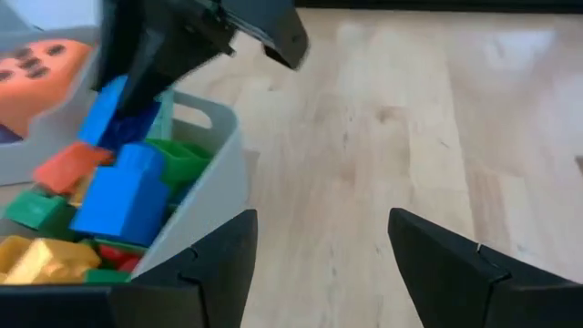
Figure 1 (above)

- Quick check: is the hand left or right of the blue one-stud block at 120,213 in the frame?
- right
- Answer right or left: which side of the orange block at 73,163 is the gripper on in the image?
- right
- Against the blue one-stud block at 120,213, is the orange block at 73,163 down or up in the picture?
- up
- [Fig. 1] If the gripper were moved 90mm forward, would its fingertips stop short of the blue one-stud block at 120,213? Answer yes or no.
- no
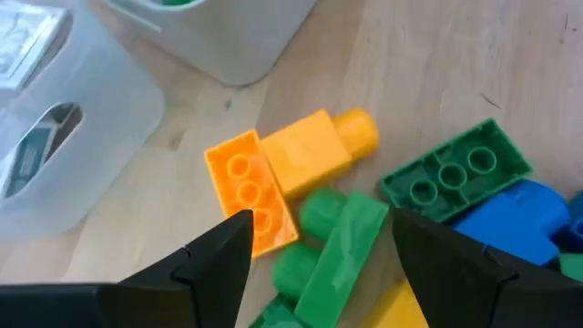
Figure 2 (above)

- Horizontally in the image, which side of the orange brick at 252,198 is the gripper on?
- right
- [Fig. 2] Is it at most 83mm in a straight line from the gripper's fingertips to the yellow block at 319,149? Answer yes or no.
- yes
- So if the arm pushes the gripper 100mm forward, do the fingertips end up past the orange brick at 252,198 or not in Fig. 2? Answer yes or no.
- yes
